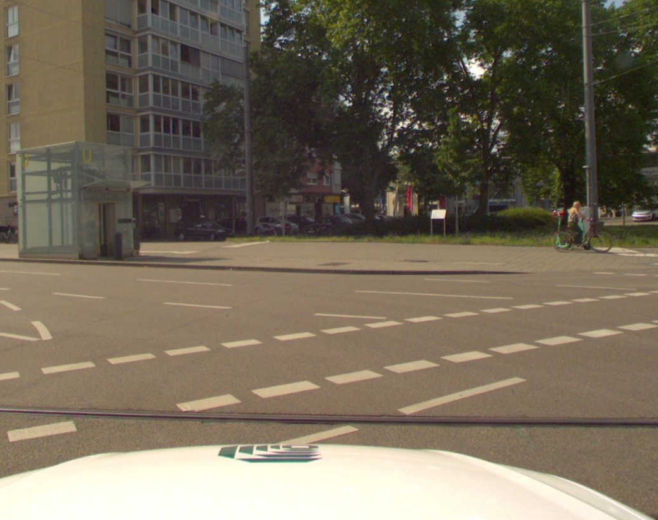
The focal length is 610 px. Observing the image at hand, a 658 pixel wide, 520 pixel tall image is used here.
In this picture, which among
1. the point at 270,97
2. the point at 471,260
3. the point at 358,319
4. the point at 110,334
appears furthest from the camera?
the point at 270,97

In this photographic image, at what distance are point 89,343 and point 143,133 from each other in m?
37.1

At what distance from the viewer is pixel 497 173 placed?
4282 centimetres

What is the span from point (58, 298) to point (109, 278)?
416 centimetres

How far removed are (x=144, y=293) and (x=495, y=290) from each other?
6.65 m

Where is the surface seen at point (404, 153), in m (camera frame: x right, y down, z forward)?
(5.63, -8.38, 48.81)

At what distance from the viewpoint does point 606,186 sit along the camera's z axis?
161ft

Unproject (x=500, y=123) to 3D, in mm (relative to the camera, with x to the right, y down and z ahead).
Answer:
(10880, -8870, 40848)

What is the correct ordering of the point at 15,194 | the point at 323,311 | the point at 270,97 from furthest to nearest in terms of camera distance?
the point at 15,194
the point at 270,97
the point at 323,311

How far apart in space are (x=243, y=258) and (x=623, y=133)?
95.3ft

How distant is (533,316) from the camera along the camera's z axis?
8.68m

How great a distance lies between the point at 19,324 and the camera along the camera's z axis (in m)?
8.61

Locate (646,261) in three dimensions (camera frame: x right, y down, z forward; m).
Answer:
(8.89, -0.02, 18.72)

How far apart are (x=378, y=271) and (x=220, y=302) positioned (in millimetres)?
7131

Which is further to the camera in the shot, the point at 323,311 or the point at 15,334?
the point at 323,311

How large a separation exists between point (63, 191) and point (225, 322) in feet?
54.1

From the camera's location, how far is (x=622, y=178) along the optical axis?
4678 cm

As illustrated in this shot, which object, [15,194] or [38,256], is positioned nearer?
[38,256]

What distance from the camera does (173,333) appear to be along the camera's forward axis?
7.81m

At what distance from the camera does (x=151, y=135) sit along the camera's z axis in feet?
134

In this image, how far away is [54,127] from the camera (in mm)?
38687

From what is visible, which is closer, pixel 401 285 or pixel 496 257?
pixel 401 285

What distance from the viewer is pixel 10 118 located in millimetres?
41057
